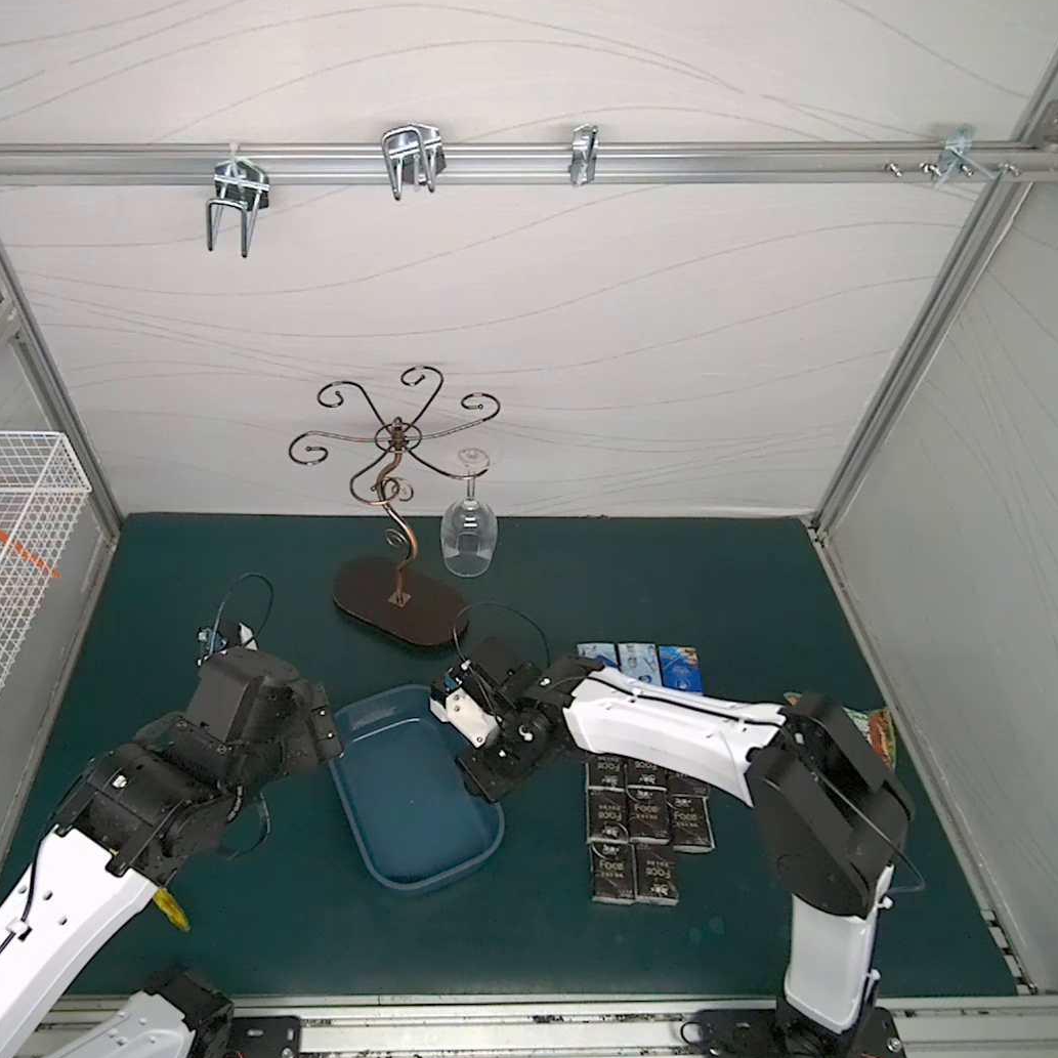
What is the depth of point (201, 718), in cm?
52.3
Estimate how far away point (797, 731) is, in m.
0.540
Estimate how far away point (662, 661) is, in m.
1.034
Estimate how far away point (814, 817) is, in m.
0.491
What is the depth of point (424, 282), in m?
0.954
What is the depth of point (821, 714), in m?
0.522
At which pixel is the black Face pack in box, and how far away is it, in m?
(612, 873), 0.853 m
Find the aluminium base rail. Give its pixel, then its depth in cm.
(530, 1044), 76.8 cm
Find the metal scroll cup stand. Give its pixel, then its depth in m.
(378, 596), 1.106 m
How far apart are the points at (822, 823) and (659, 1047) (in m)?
0.422
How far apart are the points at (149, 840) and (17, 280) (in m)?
0.807
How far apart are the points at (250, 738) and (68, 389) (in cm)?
75.8
